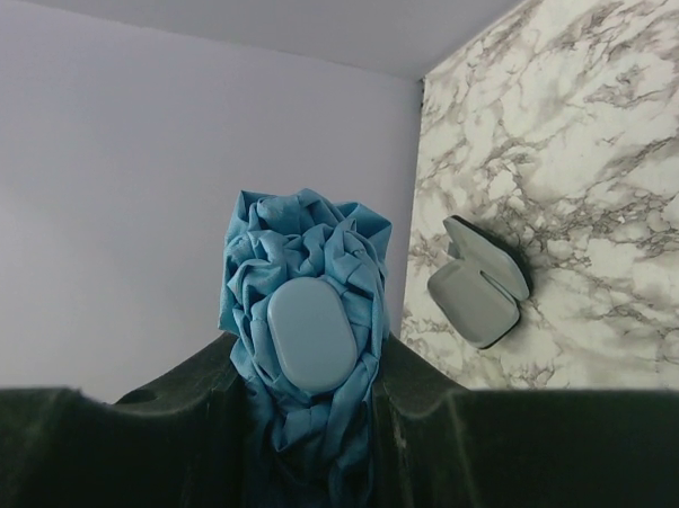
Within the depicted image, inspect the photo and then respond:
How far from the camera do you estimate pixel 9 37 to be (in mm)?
722

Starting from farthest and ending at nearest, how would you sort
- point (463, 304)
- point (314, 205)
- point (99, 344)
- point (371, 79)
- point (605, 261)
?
1. point (371, 79)
2. point (99, 344)
3. point (463, 304)
4. point (605, 261)
5. point (314, 205)

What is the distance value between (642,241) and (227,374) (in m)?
0.463

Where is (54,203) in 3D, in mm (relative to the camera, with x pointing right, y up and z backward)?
(-490, 88, -748)

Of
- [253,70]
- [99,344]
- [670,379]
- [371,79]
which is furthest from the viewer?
[371,79]

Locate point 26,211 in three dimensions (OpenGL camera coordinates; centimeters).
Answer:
(-53.1, 7.3, -73.5)

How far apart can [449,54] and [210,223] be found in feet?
1.769

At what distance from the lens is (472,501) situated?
0.098 ft

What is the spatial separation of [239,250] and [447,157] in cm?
72.7

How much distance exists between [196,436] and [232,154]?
0.828 metres

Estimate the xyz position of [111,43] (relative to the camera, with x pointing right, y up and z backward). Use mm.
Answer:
(-404, 374, -768)

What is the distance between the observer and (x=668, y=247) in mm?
402

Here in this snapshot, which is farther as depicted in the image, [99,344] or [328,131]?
[328,131]

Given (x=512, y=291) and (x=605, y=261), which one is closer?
(x=605, y=261)

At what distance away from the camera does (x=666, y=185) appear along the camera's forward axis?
407 mm

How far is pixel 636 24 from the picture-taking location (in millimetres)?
450

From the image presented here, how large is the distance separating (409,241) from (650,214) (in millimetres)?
489

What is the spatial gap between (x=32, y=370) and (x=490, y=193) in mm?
809

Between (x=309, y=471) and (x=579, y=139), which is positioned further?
(x=579, y=139)

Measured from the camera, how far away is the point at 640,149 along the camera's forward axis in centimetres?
43.6

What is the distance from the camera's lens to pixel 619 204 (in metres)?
0.452

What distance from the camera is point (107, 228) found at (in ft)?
2.540

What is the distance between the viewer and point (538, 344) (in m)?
0.540
